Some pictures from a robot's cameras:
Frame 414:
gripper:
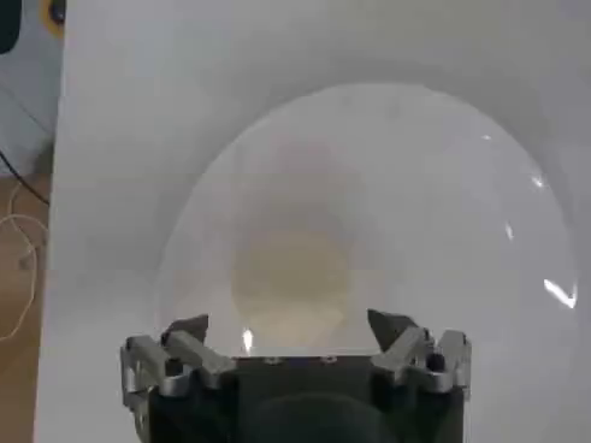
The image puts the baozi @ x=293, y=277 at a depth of 278 mm.
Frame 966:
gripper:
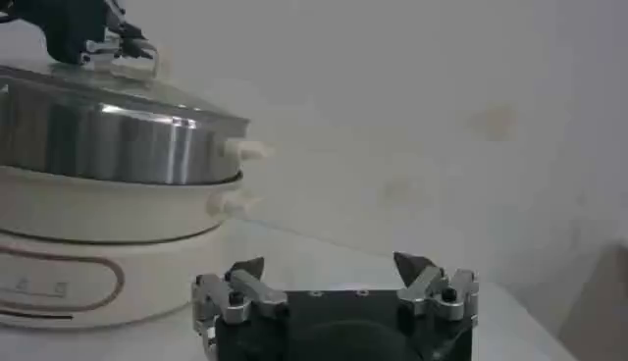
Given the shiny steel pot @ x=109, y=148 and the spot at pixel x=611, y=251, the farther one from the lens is the spot at pixel x=611, y=251.
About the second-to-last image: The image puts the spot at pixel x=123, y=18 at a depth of 255 mm.
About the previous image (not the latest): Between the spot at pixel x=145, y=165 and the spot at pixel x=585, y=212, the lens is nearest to the spot at pixel x=145, y=165.
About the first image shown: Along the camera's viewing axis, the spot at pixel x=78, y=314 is 254 mm out.
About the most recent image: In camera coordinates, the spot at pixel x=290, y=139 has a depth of 679 mm.
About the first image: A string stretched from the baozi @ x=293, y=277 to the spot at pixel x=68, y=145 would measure 176 mm.
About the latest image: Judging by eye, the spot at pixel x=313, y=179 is 685 mm from the camera.
